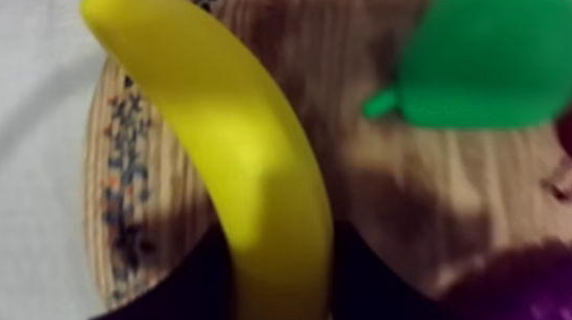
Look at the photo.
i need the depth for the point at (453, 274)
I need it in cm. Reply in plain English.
From where the picture was taken, the point at (453, 274) is about 16.9 centimeters away.

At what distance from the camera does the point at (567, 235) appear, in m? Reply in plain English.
Looking through the camera, the point at (567, 235) is about 0.163 meters away.

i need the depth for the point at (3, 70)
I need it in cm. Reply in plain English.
The point at (3, 70) sits 16.6 centimeters from the camera.

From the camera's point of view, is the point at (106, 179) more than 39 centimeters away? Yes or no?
no

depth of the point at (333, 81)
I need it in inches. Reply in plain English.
The range from the camera to the point at (333, 81) is 6.4 inches.

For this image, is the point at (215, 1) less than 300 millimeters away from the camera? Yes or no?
yes

